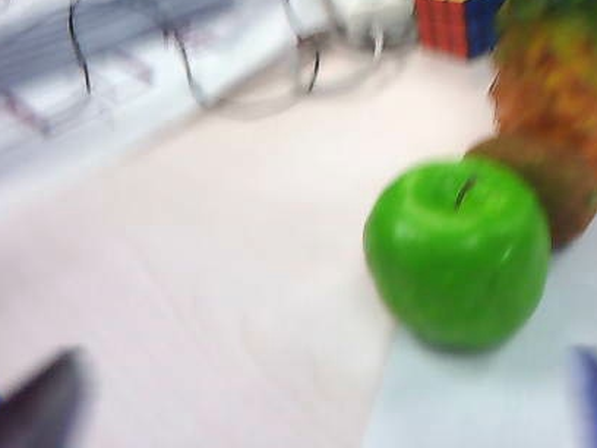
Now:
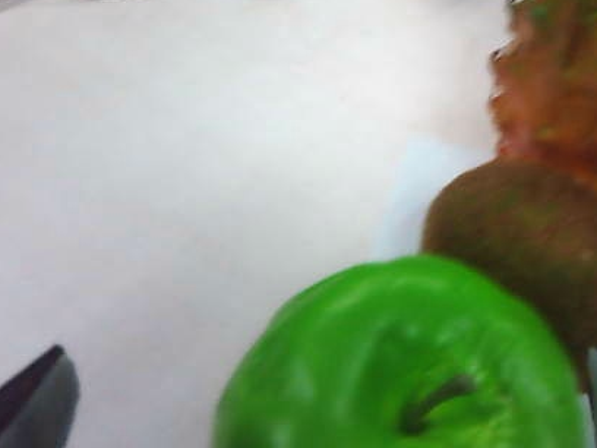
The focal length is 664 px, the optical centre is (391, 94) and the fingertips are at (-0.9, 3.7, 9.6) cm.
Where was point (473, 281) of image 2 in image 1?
[479, 160]
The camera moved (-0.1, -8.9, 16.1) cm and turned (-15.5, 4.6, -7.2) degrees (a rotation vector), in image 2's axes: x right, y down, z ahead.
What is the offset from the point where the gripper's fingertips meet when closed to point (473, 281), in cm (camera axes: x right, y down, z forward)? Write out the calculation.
In image 1: (479, 160)
Lens distortion: small
Corrected for the turn = (479, 160) rotated by (15.5, -4.6, 7.2) degrees = (428, -13)
Shift in y = -13 - 281 = -294 px
Pixels from centre = -13 - 94 = -107 px
Depth = (focal length · move down - pixels from centre · move ahead) / shift = (664 · (-8.9) - (-107) · 16.1) / (-294) = (-5909.6 - (-1722.7)) / (-294) = -4186.9 / (-294) = 14.2 cm
Right of the camera = (x - centre x) · depth / focal length = (473 - 391) · 14.2 / 664 = 1.8 cm
Down from the camera = (y - centre y) · depth / focal length = (281 - 94) · 14.2 / 664 = 4.0 cm
Offset = (right, down, depth) - fingertips = (1.8, 4.0, 14.2) - (-0.9, 3.7, 9.6) = (2.7, 0.3, 4.6) cm
Would the fingertips close on that exact spot? no
